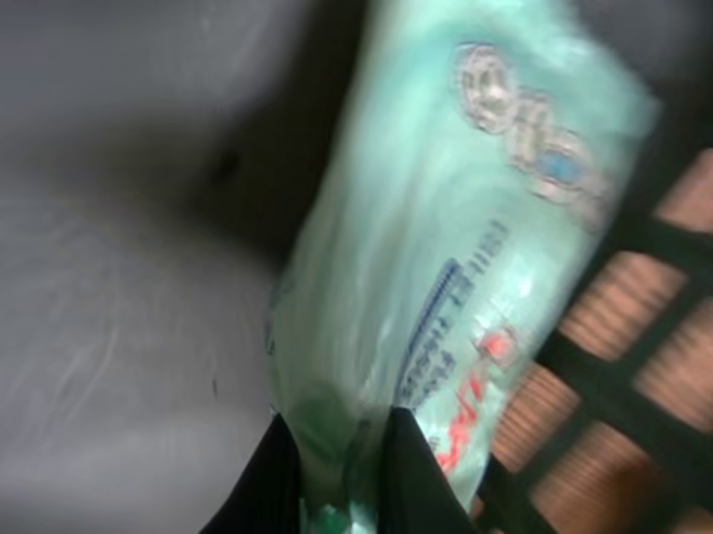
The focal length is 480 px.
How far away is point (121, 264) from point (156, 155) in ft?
0.08

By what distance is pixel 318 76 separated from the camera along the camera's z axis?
100mm

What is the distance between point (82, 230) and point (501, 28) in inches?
3.81

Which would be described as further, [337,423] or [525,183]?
[525,183]

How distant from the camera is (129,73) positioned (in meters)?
0.09

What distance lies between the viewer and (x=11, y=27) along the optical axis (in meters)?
0.08

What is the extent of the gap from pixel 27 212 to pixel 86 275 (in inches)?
0.67

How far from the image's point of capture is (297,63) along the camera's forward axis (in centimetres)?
9.8

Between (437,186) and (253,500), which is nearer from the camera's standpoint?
(253,500)

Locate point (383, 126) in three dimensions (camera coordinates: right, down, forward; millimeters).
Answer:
(5, -27, 94)

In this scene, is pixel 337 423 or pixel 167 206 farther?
pixel 167 206

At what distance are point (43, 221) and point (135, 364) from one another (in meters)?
0.04

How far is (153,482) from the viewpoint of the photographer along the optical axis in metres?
0.13

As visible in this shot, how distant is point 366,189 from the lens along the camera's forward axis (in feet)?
0.31

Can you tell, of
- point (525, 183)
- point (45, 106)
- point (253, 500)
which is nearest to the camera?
point (253, 500)

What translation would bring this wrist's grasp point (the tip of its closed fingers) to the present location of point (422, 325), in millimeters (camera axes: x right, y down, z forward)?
(20, -22, 5)

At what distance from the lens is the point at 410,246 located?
0.322 feet

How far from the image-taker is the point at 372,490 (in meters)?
0.07

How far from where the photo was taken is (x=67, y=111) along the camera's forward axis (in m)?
0.09

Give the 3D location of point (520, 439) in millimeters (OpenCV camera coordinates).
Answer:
(40, 42, 119)

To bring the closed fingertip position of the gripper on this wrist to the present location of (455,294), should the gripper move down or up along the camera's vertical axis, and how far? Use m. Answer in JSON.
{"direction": "up", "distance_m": 0.028}

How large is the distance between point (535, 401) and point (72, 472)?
0.387 ft

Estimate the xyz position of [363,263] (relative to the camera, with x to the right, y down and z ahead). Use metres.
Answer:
(0.001, -0.001, 0.093)

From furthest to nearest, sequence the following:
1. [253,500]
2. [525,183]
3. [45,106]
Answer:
1. [525,183]
2. [45,106]
3. [253,500]

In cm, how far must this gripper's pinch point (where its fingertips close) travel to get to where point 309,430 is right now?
1.8

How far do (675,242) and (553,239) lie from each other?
0.03 m

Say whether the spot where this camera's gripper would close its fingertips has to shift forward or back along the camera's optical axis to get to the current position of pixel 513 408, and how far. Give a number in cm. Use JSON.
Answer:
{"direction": "forward", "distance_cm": 2.7}
